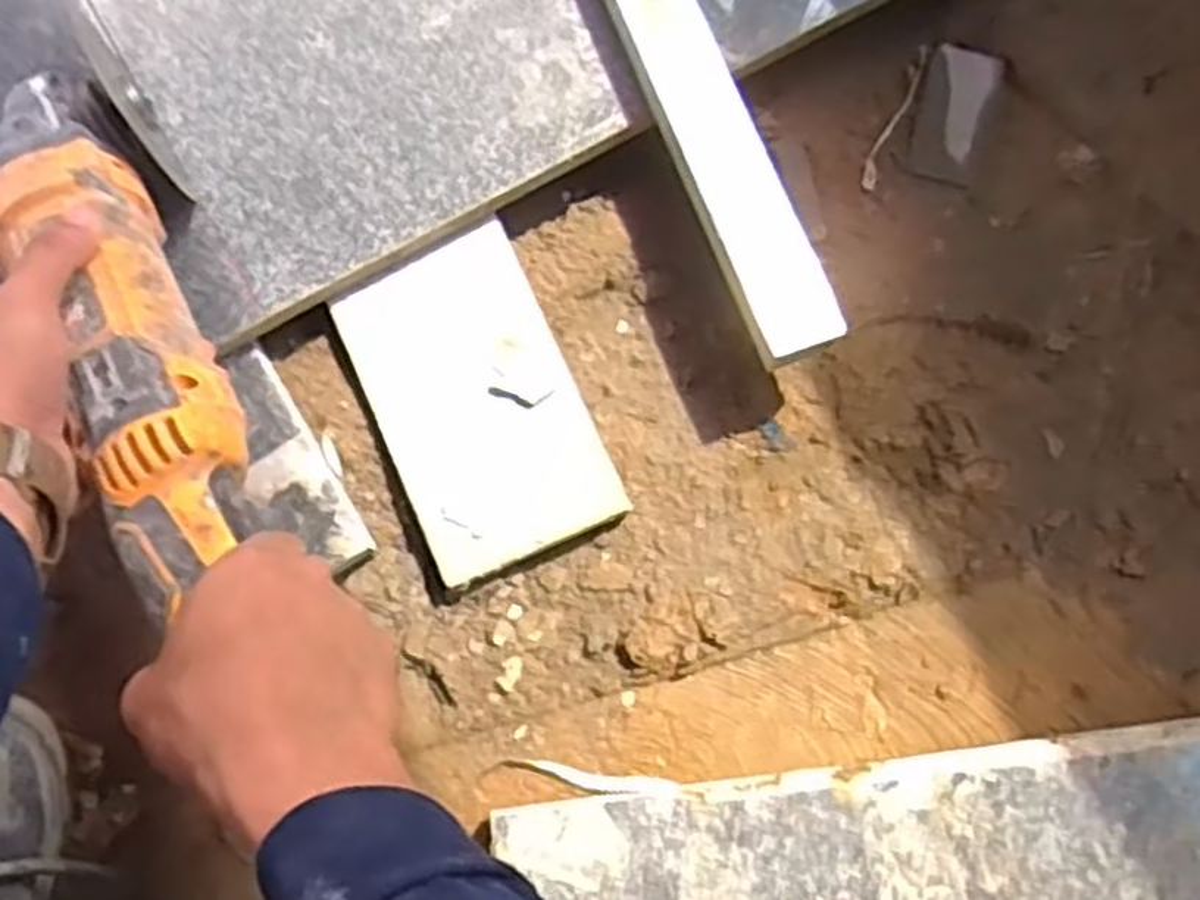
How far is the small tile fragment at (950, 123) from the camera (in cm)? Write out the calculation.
Edge pixels: (972, 49), (933, 179)
True size ≈ 7.9 cm
Apparent size = √((972 − 933)² + (179 − 49)²) = 136 px
Focal length ≈ 1030 px
Distance from the camera = focal length × true size ÷ apparent size = 1030 × 7.9 ÷ 136 = 59.8 cm
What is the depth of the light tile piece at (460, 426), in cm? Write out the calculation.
Edge pixels: (410, 263), (544, 551)
True size ≈ 17.0 cm
Apparent size = √((544 − 410)² + (551 − 263)²) = 318 px
Distance from the camera = focal length × true size ÷ apparent size = 1030 × 17.0 ÷ 318 = 55.1 cm
